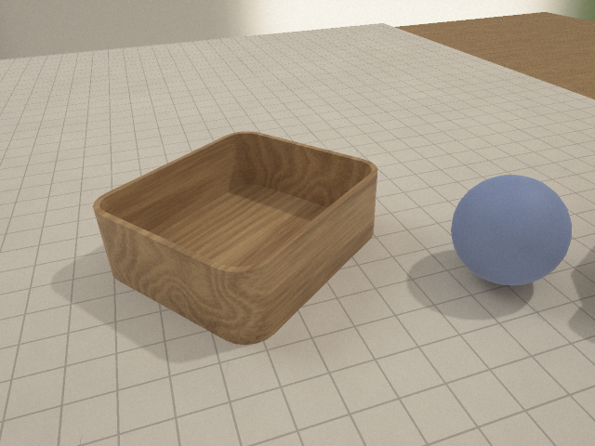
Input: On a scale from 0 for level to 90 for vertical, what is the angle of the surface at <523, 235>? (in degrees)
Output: 63 degrees.
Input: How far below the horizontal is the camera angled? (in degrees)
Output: 32 degrees.
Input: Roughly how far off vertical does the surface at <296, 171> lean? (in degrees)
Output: 0 degrees.
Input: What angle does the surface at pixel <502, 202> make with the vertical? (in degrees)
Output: 54 degrees.
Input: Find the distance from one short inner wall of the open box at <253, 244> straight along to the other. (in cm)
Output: 12.2 cm.
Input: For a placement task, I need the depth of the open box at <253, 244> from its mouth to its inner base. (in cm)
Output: 4.0 cm.
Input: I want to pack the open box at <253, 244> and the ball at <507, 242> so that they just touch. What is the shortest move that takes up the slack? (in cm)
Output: 4.6 cm.
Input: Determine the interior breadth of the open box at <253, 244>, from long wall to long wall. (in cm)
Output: 10.7 cm.
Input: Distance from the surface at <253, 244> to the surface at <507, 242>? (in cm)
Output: 13.9 cm.
